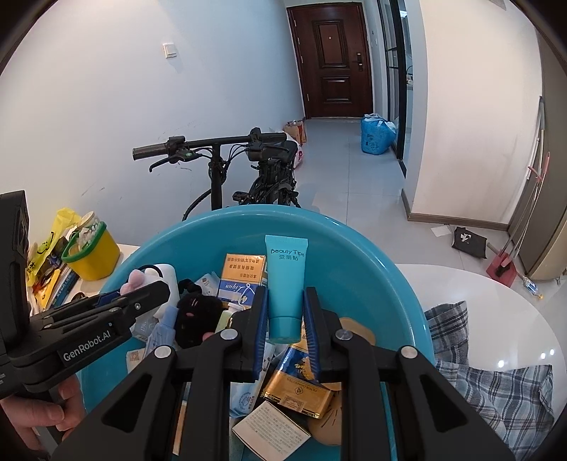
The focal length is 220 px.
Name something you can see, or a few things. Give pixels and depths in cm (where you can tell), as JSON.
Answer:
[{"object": "plaid cloth", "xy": [493, 387]}, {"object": "yellow bag", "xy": [63, 221]}, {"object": "blue plastic basin", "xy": [354, 245], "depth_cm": 19.5}]

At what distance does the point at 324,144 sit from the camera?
2.481 metres

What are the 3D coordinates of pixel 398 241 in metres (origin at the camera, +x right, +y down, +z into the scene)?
(0.733, 0.027, 1.235)

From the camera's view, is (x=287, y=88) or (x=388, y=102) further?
(x=287, y=88)

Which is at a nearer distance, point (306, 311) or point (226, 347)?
point (226, 347)

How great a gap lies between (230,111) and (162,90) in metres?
0.658

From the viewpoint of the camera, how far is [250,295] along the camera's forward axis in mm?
224

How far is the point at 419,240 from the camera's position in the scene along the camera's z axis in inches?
47.40

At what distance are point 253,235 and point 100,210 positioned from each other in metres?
0.729

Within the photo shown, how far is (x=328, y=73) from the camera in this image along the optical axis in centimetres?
277.3

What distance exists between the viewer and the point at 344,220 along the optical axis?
145.4cm

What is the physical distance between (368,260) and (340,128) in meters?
3.247

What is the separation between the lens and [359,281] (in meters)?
0.187

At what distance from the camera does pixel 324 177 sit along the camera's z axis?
6.199ft

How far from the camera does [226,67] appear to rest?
3.842 feet

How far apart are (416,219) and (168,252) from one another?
1.525 metres

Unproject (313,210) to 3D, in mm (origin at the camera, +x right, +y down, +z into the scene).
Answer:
(232, -197, 1588)

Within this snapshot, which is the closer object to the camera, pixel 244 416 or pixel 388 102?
pixel 244 416
